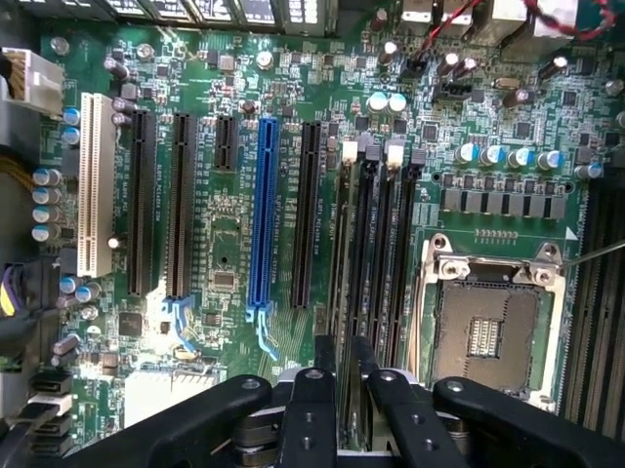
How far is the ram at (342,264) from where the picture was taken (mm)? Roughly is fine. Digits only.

191

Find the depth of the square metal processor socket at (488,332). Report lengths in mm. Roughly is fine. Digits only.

195

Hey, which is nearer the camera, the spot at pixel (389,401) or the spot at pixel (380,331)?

spot at pixel (389,401)

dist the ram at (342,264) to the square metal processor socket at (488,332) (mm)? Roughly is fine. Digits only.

83

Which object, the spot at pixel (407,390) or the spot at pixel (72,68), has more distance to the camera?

spot at pixel (72,68)

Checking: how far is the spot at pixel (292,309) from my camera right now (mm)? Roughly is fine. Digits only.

196

